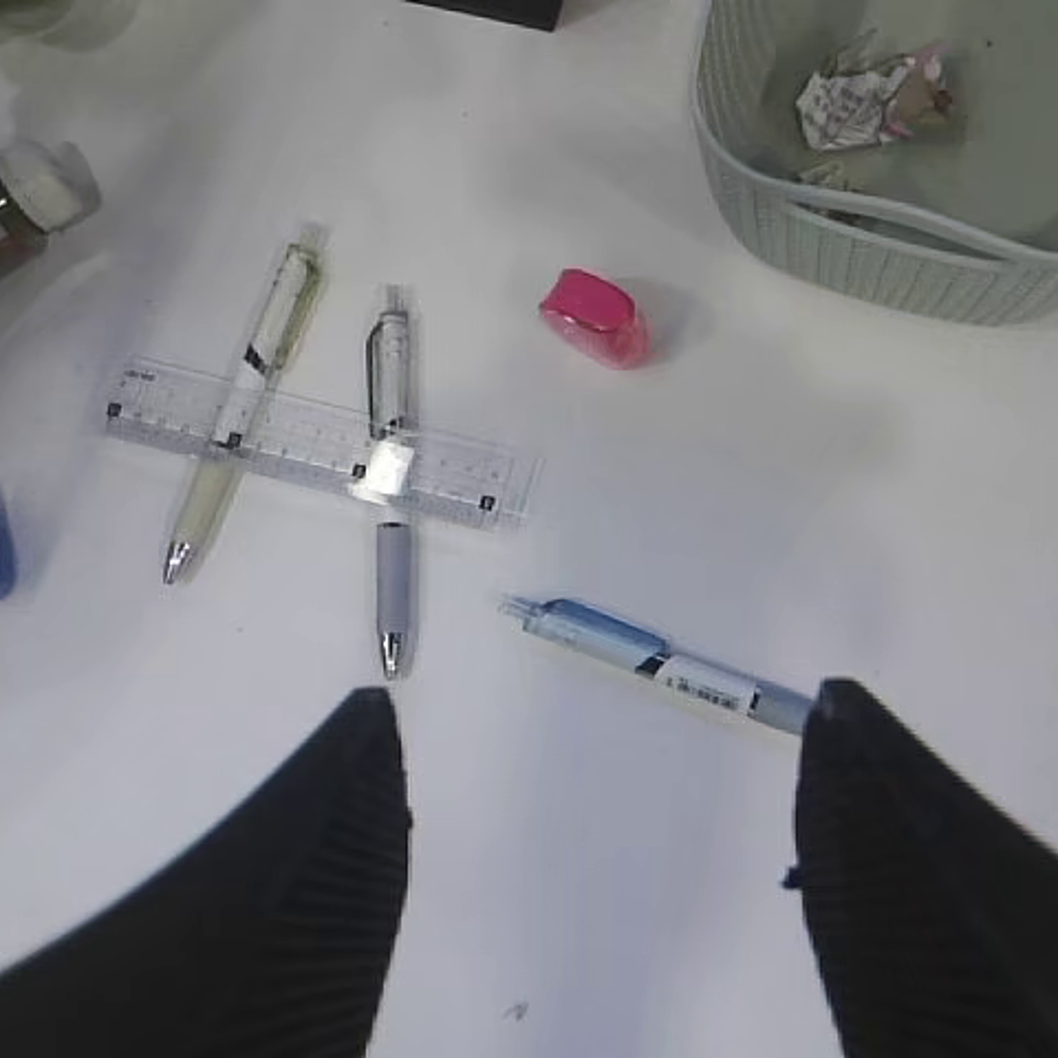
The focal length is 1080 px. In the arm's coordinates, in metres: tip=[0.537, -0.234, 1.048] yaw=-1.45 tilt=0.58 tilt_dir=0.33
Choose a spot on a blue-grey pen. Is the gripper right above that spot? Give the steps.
Blue-grey pen: pixel (567, 622)
Spot straight below the gripper: (678, 665)
Error right in the image ≈ -0.039 m
Error up in the image ≈ 0.015 m
Image right, in the arm's axes = (cos(yaw), sin(yaw)) = (cos(-1.45), sin(-1.45)) = (0.121, -0.993)
Image up, in the arm's axes = (-sin(yaw), cos(yaw)) = (0.993, 0.121)
Move = error right · image right + error up · image up = -0.039 · (0.121, -0.993) + 0.015 · (0.993, 0.121) = (0.010, 0.041) m
Goal = tip + move = (0.537, -0.234) + (0.010, 0.041) = (0.547, -0.193) m
Length of the move = √(0.010² + 0.041²) = 0.042 m
Lined up (within 0.02 m)? 0.042 ≥ 0.02, so no
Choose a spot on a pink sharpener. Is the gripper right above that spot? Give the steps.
Pink sharpener: pixel (587, 309)
Spot straight below the gripper: (678, 665)
Error right in the image ≈ -0.029 m
Error up in the image ≈ 0.123 m
Image right, in the arm's axes = (cos(yaw), sin(yaw)) = (cos(-1.45), sin(-1.45)) = (0.121, -0.993)
Image up, in the arm's axes = (-sin(yaw), cos(yaw)) = (0.993, 0.121)
Move = error right · image right + error up · image up = -0.029 · (0.121, -0.993) + 0.123 · (0.993, 0.121) = (0.119, 0.044) m
Goal = tip + move = (0.537, -0.234) + (0.119, 0.044) = (0.656, -0.190) m
Length of the move = √(0.119² + 0.044²) = 0.127 m
Lined up (within 0.02 m)? 0.127 ≥ 0.02, so no
